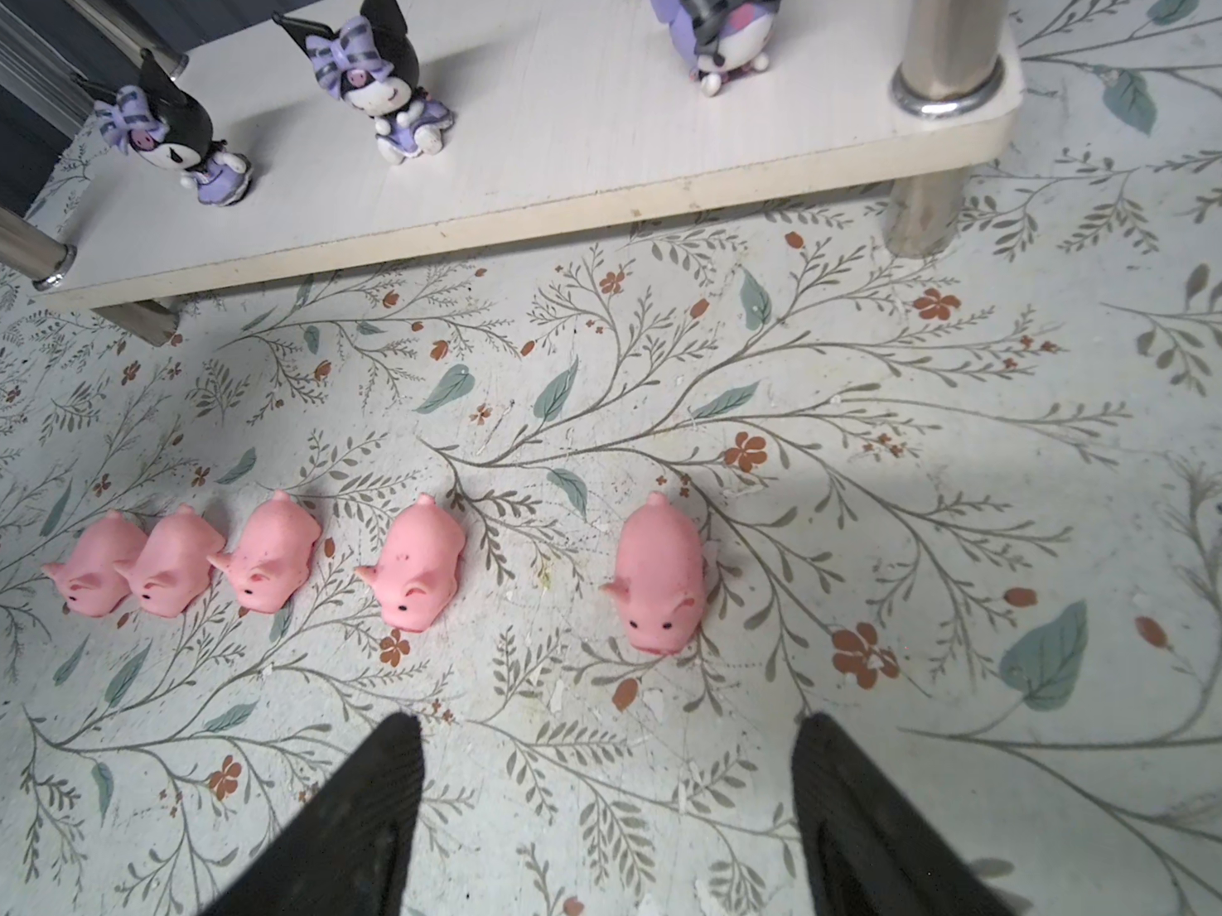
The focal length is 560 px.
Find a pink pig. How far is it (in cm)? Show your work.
Pixel: (656, 587)
Opposite edges: (617, 559), (703, 591)
Size in pixels = √((703 − 617)² + (591 − 559)²) = 92 px
Real size ≈ 3.0 cm
Depth = focal length × real size ÷ size in pixels = 560 × 3.0 ÷ 92 = 18.3 cm
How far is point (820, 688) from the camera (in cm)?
17.8
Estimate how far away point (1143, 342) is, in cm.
18.6
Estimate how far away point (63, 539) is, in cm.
33.1
